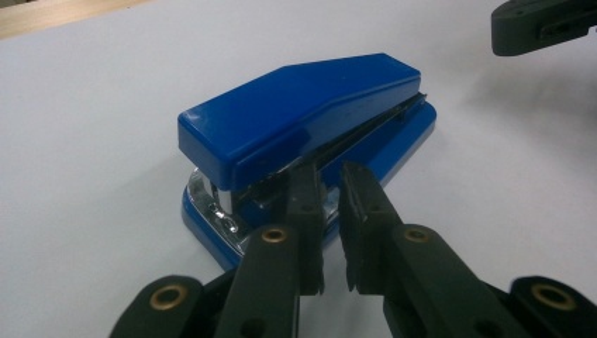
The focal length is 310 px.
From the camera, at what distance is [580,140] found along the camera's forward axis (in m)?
0.176

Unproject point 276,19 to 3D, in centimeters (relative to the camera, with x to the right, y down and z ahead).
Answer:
(-1.6, -11.6, 23.6)

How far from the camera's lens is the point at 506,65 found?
8.68 inches

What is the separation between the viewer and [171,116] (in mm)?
161

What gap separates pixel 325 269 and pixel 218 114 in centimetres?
7.1

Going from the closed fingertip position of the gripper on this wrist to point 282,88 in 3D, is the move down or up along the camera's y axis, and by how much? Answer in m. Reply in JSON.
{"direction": "up", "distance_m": 0.029}

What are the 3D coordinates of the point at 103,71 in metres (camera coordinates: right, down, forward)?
(-0.115, -0.058, 0.180)

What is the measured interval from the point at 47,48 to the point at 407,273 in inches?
9.46

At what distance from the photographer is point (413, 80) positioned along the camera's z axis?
0.132 meters

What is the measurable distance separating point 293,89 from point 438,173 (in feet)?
0.329

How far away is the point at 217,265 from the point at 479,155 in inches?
5.60

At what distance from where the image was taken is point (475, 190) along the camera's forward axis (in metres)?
0.146

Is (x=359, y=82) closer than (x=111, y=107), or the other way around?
(x=359, y=82)

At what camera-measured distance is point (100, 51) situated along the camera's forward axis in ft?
0.629

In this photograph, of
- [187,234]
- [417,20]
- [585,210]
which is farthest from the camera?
[417,20]

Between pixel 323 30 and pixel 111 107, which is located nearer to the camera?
pixel 111 107

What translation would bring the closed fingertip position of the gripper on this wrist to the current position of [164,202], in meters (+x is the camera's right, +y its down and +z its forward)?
(-0.067, 0.008, 0.016)

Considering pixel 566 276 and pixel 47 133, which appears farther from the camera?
pixel 47 133

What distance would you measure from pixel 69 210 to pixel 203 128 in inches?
3.37

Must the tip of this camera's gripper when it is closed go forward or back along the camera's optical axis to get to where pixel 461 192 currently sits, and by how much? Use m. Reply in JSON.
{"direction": "forward", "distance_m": 0.032}

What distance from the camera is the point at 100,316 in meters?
0.101

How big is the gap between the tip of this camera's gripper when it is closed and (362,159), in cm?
2.4

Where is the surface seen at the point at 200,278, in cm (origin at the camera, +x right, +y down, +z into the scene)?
(-3.5, 4.0, 11.0)

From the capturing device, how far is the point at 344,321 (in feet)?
0.346

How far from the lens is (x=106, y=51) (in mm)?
192

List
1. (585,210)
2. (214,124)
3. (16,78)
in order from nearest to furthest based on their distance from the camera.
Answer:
(214,124), (585,210), (16,78)
